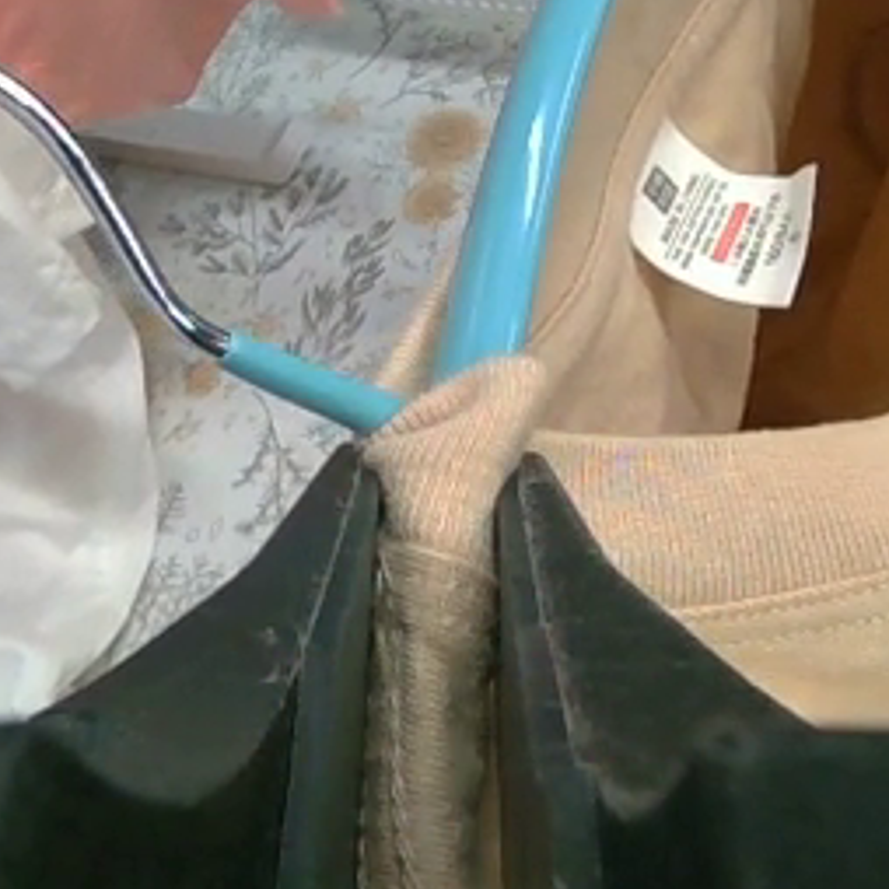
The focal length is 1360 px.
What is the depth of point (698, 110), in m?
0.205
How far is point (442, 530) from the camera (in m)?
0.120
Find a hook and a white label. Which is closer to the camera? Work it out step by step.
Hook: pixel (358, 407), depth ≈ 14.2 cm
White label: pixel (722, 232), depth ≈ 20.3 cm
Compare the depths: 14.2 < 20.3
Closer to the camera: hook
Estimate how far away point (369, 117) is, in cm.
73.5
